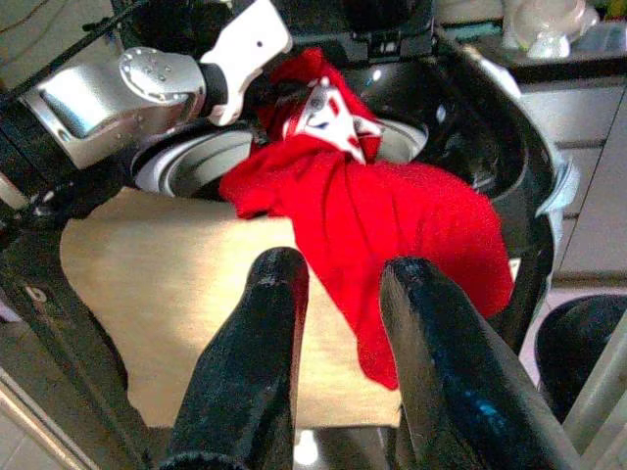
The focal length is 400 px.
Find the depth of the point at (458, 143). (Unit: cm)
around 39.9 centimeters

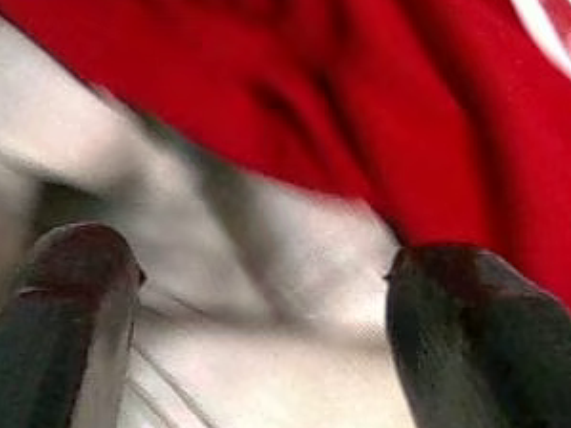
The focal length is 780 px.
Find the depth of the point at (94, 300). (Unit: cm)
around 7.5 centimeters

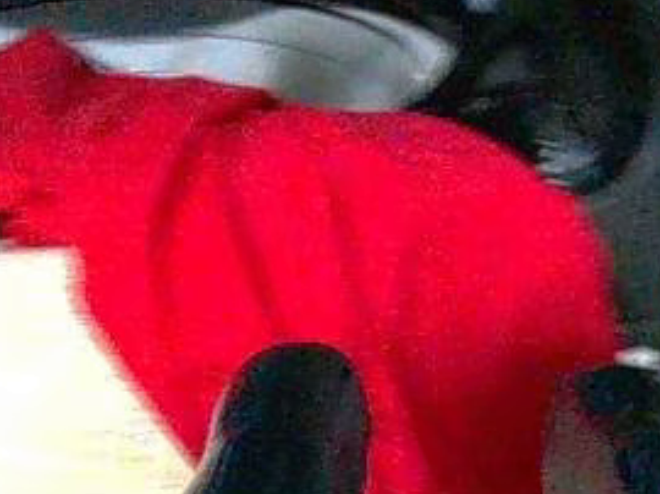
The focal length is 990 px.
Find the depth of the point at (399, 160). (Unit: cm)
around 31.4 centimeters

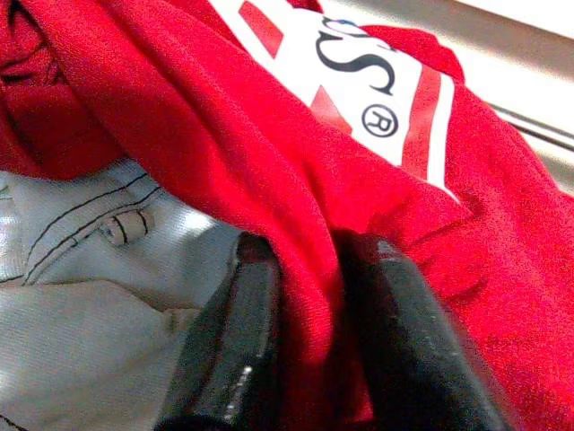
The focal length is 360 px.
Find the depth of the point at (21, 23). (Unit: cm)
around 10.3 centimeters

